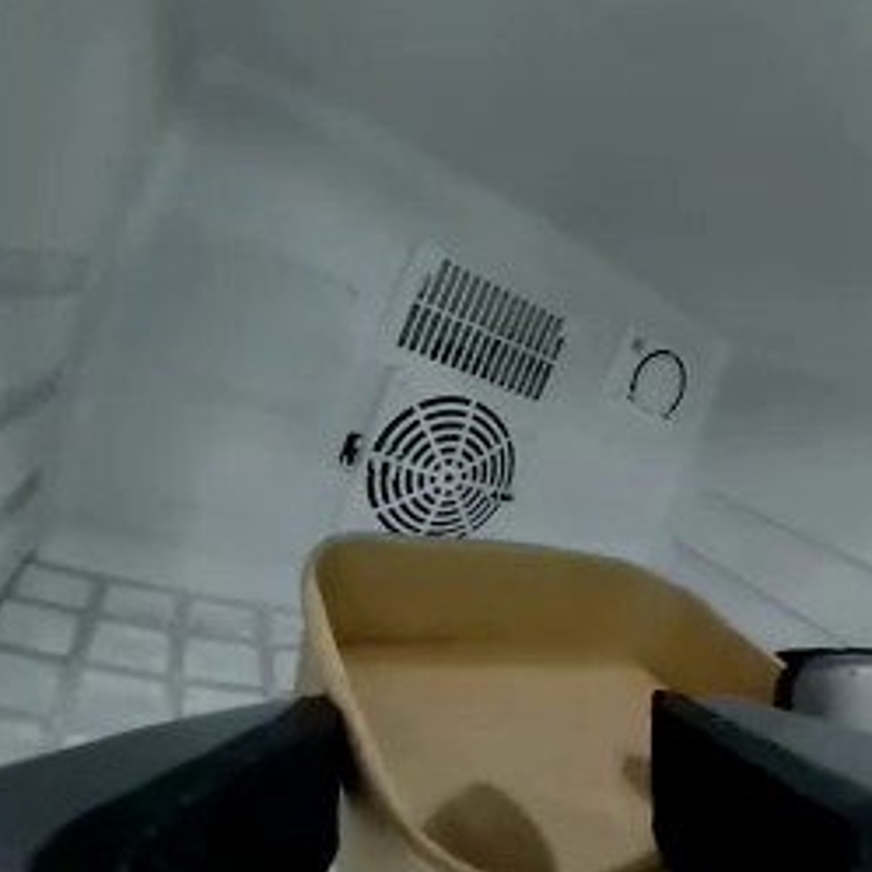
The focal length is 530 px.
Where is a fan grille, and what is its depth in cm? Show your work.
Location: (443, 464)
Edges: (365, 465), (516, 465)
Size in pixels = 516 - 365 = 151 px
Real size ≈ 8.0 cm
Depth = focal length · real size / size in pixels = 530 · 8.0 / 151 = 28.1 cm
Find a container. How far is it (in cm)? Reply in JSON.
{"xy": [509, 723], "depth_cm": 13.3}
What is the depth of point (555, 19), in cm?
10.7
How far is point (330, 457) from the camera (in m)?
0.25
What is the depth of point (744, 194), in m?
0.16
